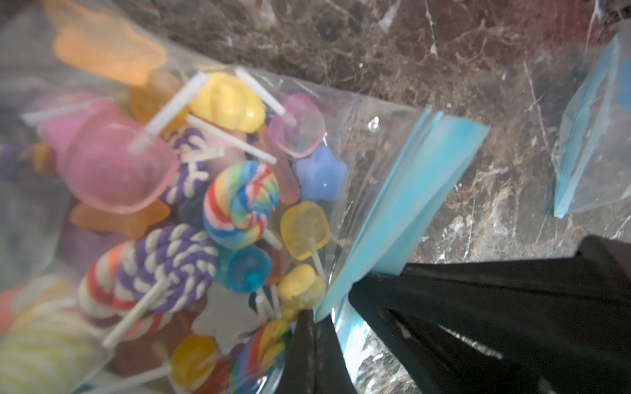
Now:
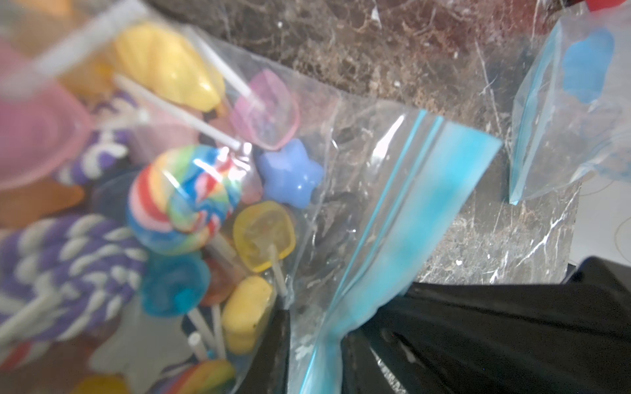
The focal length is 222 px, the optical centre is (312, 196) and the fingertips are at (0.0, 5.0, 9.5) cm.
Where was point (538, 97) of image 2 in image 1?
[590, 111]
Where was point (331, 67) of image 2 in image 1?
[396, 95]
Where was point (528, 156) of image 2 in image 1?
[577, 169]
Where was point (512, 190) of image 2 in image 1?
[558, 203]
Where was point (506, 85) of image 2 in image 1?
[555, 101]
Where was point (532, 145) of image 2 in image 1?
[582, 159]
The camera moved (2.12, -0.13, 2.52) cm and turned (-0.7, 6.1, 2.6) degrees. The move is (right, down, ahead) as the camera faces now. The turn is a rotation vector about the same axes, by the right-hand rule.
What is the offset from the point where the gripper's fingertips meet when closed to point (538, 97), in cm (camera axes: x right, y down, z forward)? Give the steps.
Same point in image 1: (590, 111)
Lens distortion: small, but non-square pixels can throw off triangulation
Depth by eye ≈ 20.1 cm
Right of the camera ≈ 20.6 cm
Down from the camera ≈ -8.5 cm
From the fingertips = (right, down, depth) − fingertips = (20.6, -8.5, 20.1) − (0.0, 5.0, 9.5) = (20.6, -13.5, 10.6) cm
Between the fingers? no
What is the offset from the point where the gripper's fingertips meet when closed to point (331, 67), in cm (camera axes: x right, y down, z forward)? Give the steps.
Same point in image 1: (396, 95)
Lens distortion: small
Without the rotation = (396, 95) rotated by (0.7, -6.1, -2.6) degrees = (366, 92)
Disparity in x = 366 − 331 = 35 px
Pixels from centre = 366 − 312 = 54 px
Depth = (focal length × move right − pixels from centre × move ahead) ÷ disparity = (222 × 2.12 − 54 × 2.52) ÷ 35 = (470.64 − 136.08) ÷ 35 = 334.56 ÷ 35 = 9.6 cm
Right of the camera ≈ 0.8 cm
Down from the camera ≈ -5.3 cm
From the fingertips = (right, down, depth) − fingertips = (0.8, -5.3, 9.6) − (0.0, 5.0, 9.5) = (0.8, -10.3, 0.1) cm
Between the fingers? no
